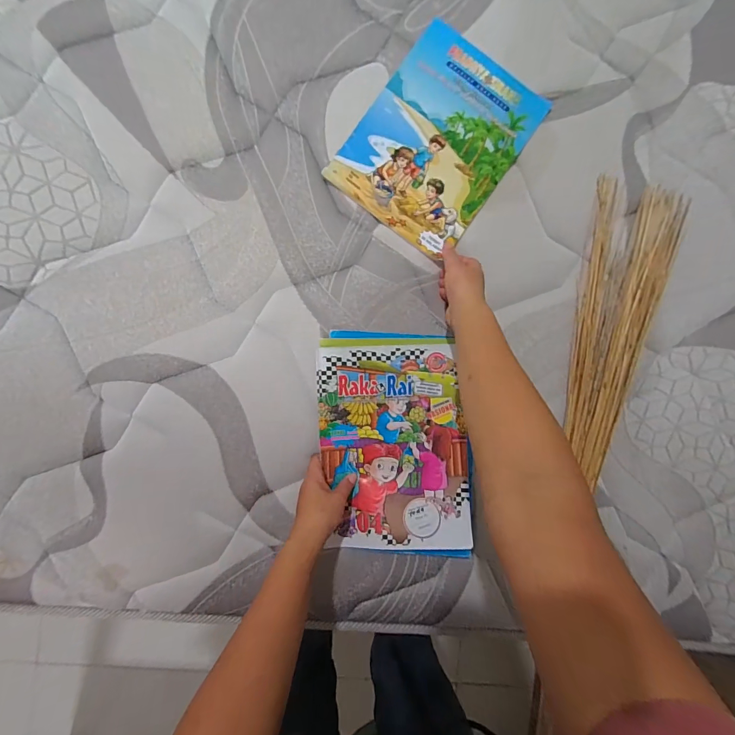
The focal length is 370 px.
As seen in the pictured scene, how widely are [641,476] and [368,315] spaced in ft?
1.508

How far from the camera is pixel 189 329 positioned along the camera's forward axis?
19.50 inches

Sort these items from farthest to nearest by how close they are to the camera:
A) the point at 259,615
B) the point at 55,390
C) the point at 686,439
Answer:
the point at 686,439
the point at 55,390
the point at 259,615

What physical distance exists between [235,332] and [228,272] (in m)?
0.081

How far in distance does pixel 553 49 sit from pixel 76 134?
0.662 meters

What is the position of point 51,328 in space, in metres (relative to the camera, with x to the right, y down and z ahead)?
(-0.407, -0.050, 0.476)

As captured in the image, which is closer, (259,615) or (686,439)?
(259,615)

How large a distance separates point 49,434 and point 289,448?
29.9cm

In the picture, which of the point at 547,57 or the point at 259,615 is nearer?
the point at 259,615

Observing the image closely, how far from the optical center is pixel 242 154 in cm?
50.8

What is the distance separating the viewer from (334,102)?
51.9 centimetres

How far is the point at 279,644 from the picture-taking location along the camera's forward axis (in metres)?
0.339

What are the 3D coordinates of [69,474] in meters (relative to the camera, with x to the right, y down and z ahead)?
(-0.382, 0.137, 0.470)

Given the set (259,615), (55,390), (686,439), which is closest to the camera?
(259,615)

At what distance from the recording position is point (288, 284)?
51.5 cm

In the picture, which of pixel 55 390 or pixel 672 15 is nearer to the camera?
pixel 55 390

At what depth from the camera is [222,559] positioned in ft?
1.640

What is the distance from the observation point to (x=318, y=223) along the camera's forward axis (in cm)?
51.4

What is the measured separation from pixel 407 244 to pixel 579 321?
0.268 metres

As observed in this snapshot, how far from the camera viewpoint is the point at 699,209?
1.789ft

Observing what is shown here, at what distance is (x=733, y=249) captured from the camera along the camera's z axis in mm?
553

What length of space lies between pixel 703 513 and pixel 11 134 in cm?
107.3

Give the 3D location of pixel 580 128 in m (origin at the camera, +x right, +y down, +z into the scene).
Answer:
(0.306, -0.343, 0.550)
